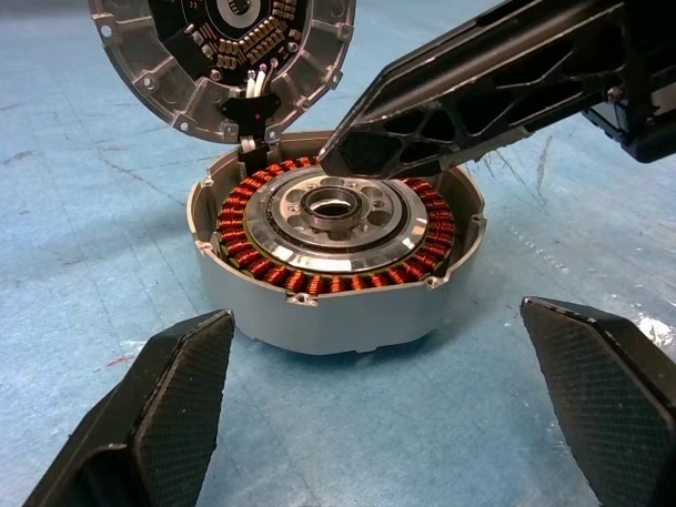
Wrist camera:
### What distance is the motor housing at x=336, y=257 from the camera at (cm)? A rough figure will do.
13 cm

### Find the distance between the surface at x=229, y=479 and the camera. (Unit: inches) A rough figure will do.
4 in

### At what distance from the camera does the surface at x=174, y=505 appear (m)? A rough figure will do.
0.07 m

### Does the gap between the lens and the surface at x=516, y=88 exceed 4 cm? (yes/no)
yes

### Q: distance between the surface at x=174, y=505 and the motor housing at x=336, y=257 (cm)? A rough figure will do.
7 cm

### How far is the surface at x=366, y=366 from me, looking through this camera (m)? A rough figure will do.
0.13 m

